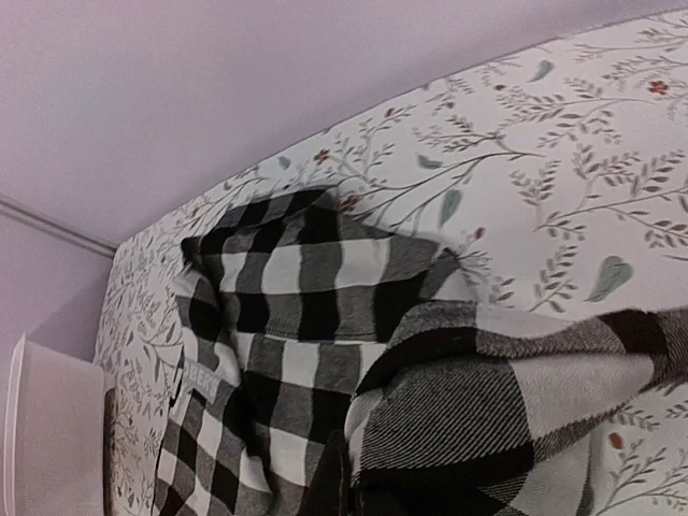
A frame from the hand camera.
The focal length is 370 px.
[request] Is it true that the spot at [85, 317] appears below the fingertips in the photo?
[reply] No
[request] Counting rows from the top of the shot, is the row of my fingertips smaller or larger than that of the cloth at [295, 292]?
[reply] Larger
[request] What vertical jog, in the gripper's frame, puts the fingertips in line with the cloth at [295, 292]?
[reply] Down by 6 centimeters
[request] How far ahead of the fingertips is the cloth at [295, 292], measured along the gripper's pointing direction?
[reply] ~19 centimeters
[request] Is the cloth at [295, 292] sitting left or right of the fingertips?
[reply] Left
